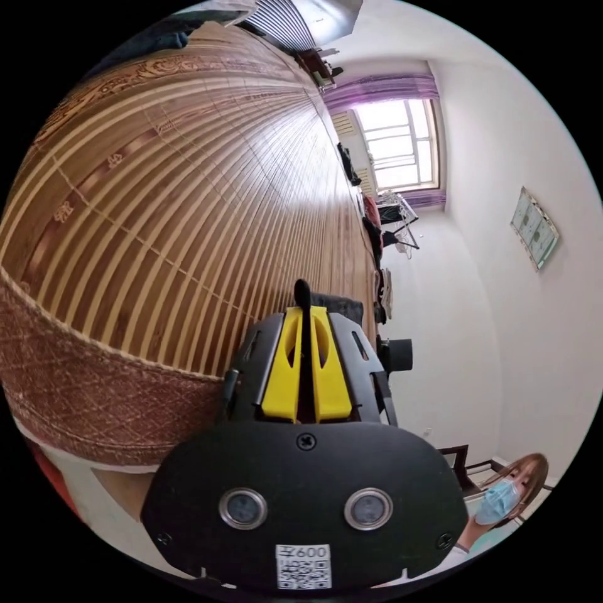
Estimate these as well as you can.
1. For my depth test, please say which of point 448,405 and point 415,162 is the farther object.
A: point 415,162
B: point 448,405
A: point 415,162
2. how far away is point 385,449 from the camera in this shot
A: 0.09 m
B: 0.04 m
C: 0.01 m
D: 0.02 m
B: 0.04 m
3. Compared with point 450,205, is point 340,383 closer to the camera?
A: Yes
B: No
A: Yes
